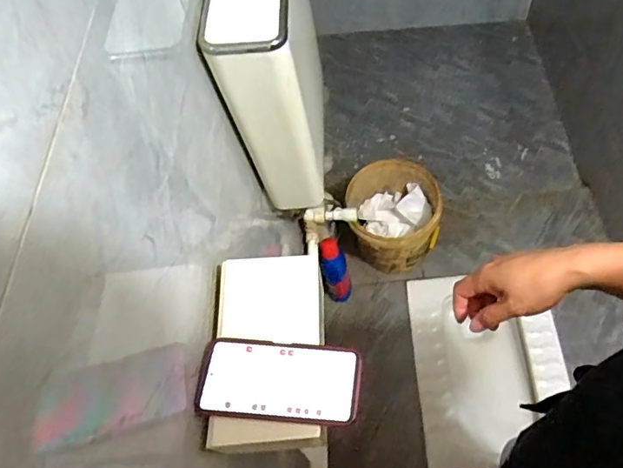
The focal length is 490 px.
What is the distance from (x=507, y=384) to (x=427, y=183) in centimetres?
58.9

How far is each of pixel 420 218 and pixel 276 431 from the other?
0.95 m

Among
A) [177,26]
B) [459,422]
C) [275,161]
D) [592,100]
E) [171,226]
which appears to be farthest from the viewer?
[592,100]

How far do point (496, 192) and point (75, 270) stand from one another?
143.4 cm

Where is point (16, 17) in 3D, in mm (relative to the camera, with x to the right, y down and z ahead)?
(-172, -130, 322)

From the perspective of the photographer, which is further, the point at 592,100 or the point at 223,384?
the point at 592,100

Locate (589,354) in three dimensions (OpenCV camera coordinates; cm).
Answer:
(76.1, 33.0, 125.2)

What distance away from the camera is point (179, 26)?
59.4 cm

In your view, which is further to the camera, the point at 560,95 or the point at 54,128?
the point at 560,95

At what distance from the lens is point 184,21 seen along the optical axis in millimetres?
611

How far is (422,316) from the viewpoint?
4.401 feet

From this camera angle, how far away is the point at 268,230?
3.905 ft

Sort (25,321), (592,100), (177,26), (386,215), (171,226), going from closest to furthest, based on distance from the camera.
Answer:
1. (25,321)
2. (171,226)
3. (177,26)
4. (386,215)
5. (592,100)

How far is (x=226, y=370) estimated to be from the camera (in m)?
0.55

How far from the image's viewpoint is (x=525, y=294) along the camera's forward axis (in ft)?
1.46

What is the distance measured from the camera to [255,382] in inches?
21.32

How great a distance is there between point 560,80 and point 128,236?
1.79 metres

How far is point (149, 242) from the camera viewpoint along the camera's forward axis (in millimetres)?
471

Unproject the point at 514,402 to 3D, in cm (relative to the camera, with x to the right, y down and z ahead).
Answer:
(54.2, 44.5, 125.1)

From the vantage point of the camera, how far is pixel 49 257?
0.34 meters

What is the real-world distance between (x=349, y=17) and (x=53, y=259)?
1876 millimetres

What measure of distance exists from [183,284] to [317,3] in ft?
5.62
